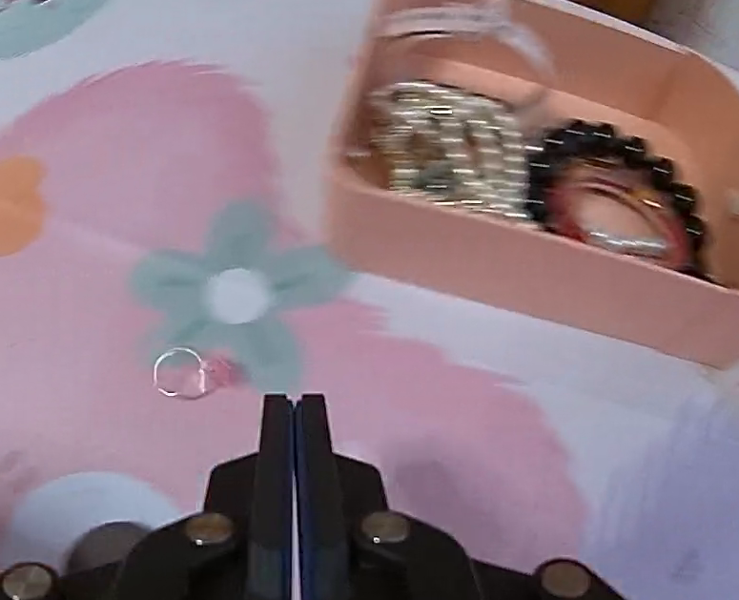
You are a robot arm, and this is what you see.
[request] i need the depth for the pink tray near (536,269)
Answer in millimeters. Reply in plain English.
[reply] It's 183 mm away.
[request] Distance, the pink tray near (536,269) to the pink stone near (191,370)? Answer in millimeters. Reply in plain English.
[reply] Best guess: 117 mm.
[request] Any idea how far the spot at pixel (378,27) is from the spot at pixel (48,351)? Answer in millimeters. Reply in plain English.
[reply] approx 171 mm
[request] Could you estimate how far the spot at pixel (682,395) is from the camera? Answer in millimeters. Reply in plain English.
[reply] Approximately 203 mm.
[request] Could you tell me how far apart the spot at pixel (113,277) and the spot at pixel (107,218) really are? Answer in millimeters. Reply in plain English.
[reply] Roughly 26 mm.
